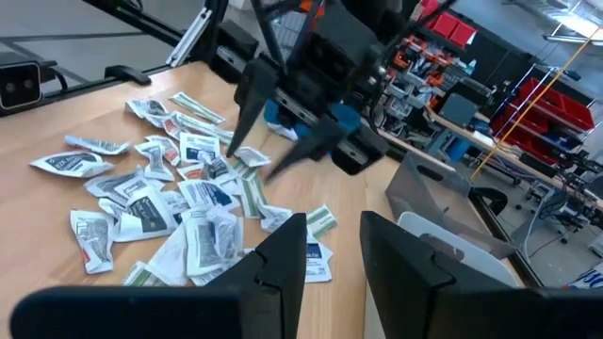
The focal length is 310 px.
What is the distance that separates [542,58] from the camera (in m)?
3.657

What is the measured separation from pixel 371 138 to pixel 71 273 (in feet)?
0.830

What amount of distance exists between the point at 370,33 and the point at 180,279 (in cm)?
25.0

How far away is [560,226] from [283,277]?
14.197 ft

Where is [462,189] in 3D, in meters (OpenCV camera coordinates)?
(0.295, 0.034, 0.569)

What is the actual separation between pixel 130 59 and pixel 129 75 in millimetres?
2328

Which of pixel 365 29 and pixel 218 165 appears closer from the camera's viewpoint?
pixel 365 29

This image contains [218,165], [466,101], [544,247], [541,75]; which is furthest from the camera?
[541,75]

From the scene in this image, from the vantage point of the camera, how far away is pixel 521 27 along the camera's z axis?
3.616 metres

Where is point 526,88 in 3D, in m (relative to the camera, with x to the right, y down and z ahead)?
(2.658, -0.991, 3.627)

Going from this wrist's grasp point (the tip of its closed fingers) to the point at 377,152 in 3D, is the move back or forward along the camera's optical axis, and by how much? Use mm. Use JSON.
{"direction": "forward", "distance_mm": 169}

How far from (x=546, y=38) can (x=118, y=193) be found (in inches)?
188.69

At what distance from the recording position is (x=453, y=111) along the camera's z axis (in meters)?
2.096

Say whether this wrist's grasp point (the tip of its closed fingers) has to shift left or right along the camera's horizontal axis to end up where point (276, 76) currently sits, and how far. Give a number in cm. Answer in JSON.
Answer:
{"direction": "left", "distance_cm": 3.4}

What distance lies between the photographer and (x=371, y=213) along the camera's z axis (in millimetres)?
104

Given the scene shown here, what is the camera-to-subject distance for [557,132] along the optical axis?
3638mm

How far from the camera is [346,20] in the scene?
24.1 cm

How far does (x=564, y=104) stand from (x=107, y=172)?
183.57 inches

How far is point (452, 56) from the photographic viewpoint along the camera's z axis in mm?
2000

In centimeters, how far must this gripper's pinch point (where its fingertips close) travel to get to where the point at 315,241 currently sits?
24.4

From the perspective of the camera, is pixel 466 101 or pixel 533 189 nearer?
pixel 466 101

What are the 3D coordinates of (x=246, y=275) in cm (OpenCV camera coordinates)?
(-1.2, 2.1, 6.2)

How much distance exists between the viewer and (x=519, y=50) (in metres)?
3.546

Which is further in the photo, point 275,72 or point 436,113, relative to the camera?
point 436,113

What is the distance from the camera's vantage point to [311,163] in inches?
20.48

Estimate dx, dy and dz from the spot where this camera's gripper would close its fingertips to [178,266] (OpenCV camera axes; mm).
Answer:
(-113, 59, 139)

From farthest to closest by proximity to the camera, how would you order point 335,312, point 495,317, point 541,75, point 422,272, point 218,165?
point 541,75
point 218,165
point 335,312
point 422,272
point 495,317
